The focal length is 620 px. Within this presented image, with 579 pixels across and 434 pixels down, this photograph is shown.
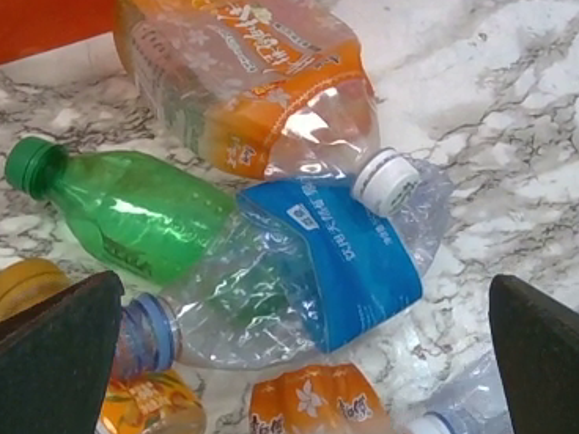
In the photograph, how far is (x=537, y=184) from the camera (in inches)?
15.83

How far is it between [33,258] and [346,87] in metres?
0.176

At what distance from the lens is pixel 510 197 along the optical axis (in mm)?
396

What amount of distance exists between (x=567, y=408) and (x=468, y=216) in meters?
0.297

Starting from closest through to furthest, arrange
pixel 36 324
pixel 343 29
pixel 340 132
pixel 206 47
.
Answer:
pixel 36 324, pixel 340 132, pixel 206 47, pixel 343 29

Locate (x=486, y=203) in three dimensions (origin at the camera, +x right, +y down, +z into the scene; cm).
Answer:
(12.8, -0.9, 39.2)

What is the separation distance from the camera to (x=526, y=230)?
1.270ft

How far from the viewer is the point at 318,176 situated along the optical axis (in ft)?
0.999

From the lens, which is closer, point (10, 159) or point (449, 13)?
point (10, 159)

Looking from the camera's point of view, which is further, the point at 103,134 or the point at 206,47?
the point at 103,134

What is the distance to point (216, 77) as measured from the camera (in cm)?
31.0

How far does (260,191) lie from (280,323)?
0.064 meters

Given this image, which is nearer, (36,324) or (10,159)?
(36,324)

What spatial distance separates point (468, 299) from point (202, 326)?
0.572 ft

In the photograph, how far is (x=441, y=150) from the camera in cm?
40.4

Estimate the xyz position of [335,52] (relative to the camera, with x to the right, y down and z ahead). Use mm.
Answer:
(24, -84, 313)

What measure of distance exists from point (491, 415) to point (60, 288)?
0.743 feet

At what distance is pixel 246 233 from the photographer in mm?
290

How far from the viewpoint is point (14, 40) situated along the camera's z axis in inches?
14.95

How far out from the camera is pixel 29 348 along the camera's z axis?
0.353ft

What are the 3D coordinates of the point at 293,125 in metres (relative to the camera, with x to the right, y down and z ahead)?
(0.002, -0.043, 0.290)

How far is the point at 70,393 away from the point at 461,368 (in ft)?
0.882

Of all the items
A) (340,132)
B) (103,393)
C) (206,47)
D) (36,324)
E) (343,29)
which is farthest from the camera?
(343,29)
